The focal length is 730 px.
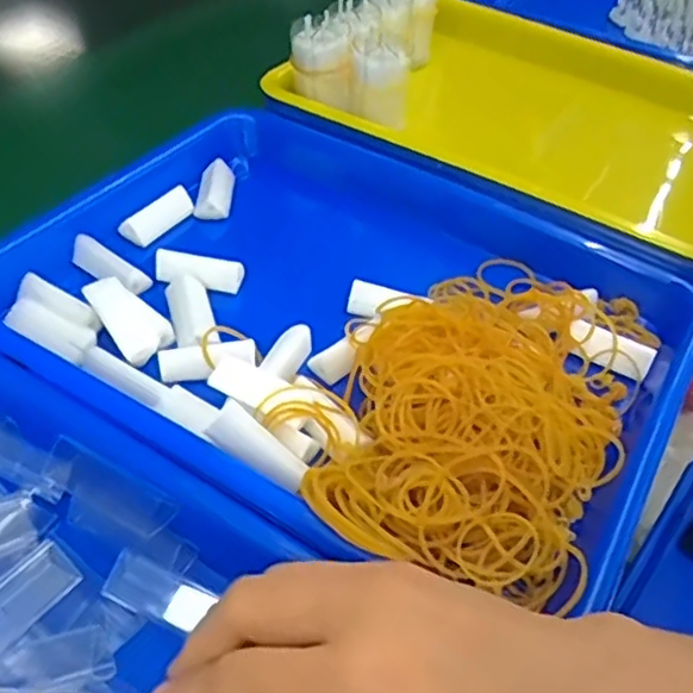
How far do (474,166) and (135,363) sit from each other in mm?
489

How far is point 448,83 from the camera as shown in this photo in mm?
683

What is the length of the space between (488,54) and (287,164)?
258 mm

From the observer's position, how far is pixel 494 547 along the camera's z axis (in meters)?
0.289

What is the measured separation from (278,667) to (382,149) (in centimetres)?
33.2

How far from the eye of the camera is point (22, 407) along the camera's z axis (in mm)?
316

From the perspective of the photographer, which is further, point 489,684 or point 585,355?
point 585,355

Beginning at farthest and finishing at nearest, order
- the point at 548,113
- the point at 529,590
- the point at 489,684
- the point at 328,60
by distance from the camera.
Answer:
the point at 548,113
the point at 328,60
the point at 529,590
the point at 489,684

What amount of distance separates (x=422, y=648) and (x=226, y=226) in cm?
30.8

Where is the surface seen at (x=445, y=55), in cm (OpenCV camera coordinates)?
(9.0, -26.5, 66.1)

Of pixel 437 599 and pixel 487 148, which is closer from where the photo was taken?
pixel 437 599

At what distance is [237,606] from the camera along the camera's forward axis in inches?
9.07

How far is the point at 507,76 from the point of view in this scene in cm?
63.9

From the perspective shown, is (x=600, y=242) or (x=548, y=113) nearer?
(x=600, y=242)

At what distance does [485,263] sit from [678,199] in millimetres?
332

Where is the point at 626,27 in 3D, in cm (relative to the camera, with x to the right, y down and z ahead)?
(27.9, -31.7, 71.9)

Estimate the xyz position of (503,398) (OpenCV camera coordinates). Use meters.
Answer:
(0.067, 0.022, 0.311)

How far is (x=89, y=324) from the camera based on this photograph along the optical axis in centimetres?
35.4

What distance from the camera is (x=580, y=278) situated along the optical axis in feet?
1.388

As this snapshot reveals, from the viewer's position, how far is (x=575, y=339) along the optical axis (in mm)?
379

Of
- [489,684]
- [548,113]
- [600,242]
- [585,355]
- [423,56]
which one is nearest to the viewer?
[489,684]

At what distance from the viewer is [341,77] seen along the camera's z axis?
47.8 cm

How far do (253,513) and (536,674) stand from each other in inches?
4.83
